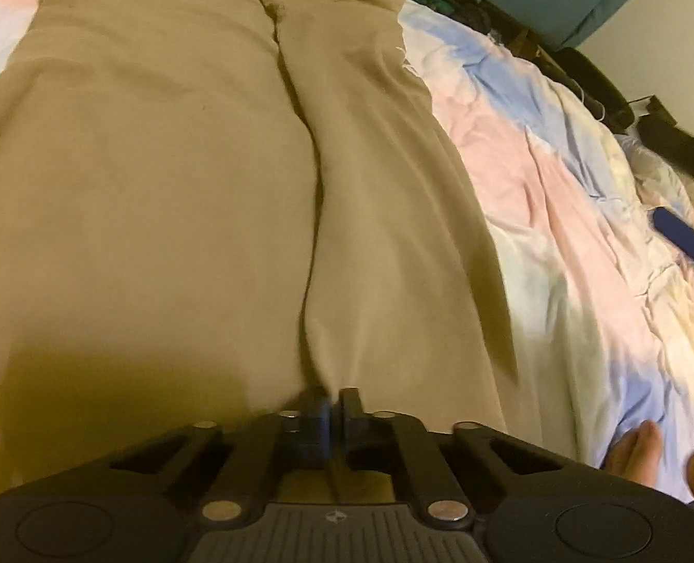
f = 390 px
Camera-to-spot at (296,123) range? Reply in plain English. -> That's 21.7 centimeters.
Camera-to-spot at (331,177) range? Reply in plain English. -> That's 19.2 centimeters.
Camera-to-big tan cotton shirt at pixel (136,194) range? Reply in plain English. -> That's 14.9 centimeters.
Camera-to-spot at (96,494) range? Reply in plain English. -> That's 5.3 centimeters.
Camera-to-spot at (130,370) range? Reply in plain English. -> That's 11.6 centimeters.
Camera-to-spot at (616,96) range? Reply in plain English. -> That's 129.9 centimeters.
